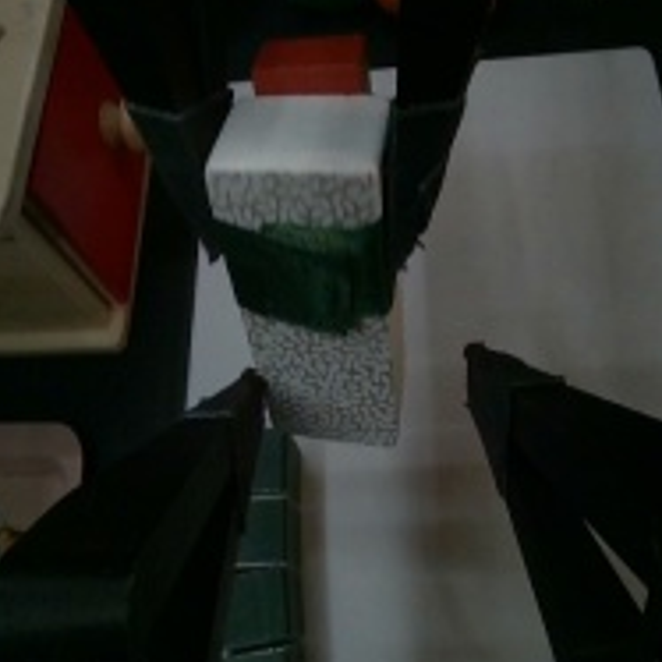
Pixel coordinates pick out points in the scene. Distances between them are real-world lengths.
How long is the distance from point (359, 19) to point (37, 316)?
238mm

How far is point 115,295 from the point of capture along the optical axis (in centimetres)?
30.8

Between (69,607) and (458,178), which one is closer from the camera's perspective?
(69,607)

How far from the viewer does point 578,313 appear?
0.287 m

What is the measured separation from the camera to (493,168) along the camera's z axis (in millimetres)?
317

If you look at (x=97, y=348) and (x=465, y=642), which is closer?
(x=465, y=642)

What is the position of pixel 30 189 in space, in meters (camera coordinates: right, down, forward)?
(-0.126, -0.045, 0.235)

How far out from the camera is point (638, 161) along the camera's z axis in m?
0.307

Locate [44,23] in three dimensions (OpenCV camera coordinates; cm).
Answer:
(-12.7, -10.3, 24.5)

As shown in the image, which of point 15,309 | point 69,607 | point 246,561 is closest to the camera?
point 69,607

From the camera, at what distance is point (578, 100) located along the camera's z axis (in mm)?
323

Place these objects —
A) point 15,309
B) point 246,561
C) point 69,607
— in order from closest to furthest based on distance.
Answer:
point 69,607, point 246,561, point 15,309

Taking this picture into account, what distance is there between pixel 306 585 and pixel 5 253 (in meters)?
0.175

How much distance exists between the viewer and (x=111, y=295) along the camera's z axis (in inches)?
12.00

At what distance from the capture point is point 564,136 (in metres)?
0.317

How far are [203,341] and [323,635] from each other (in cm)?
13.0

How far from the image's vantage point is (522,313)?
0.291 metres

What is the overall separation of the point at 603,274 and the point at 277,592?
0.678 ft

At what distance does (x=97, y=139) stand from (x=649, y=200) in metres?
0.299

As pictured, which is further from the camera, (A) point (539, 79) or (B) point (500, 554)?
(A) point (539, 79)

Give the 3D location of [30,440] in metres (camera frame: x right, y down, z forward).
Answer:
(-0.156, 0.042, 0.295)

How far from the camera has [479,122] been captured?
327 millimetres

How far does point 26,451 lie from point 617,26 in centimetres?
39.2
